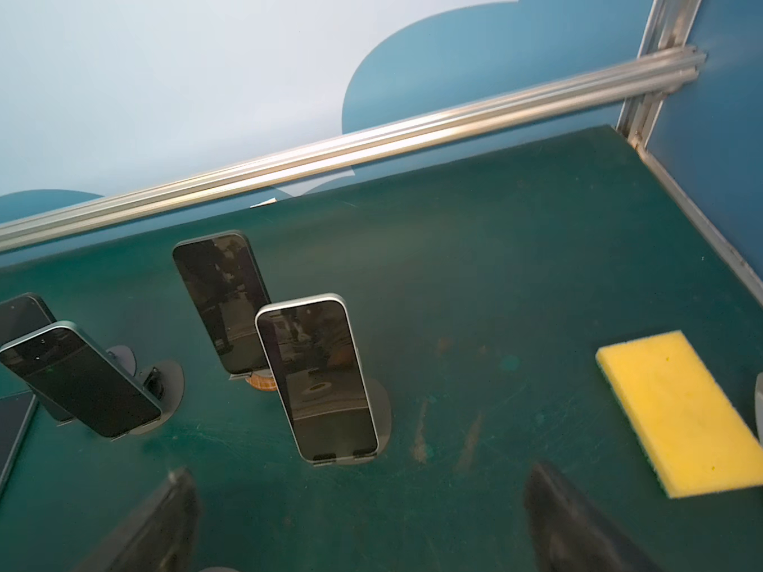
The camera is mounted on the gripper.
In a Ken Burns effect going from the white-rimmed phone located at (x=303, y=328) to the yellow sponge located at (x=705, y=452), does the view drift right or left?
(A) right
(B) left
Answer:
A
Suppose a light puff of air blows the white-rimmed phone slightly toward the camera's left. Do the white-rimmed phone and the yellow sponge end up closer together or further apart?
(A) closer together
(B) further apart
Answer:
B
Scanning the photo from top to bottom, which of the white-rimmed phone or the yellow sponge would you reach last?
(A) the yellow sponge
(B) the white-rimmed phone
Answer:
A
